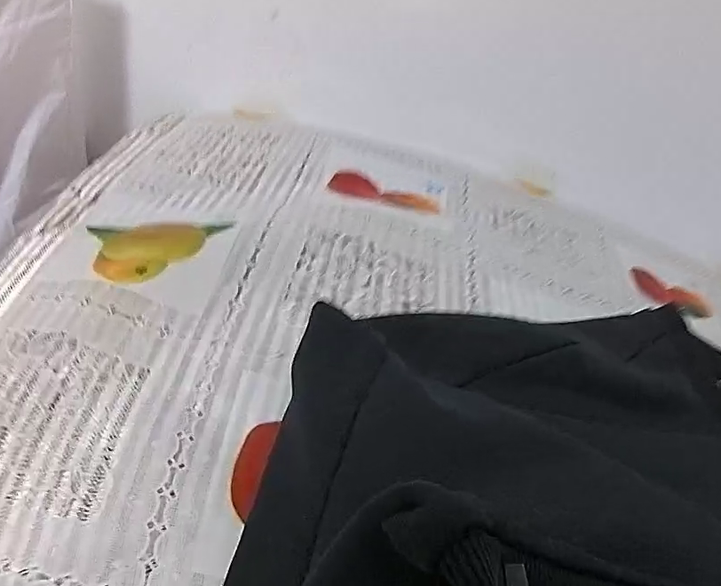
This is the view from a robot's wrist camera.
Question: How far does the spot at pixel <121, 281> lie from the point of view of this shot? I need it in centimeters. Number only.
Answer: 25.0

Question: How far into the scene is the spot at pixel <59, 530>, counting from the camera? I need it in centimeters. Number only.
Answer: 15.0

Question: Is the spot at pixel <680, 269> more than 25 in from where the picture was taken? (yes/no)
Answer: no

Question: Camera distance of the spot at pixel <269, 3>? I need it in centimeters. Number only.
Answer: 39.7

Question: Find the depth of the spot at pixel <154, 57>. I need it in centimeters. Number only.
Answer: 42.5

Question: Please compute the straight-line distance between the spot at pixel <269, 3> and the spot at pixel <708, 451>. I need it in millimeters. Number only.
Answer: 438

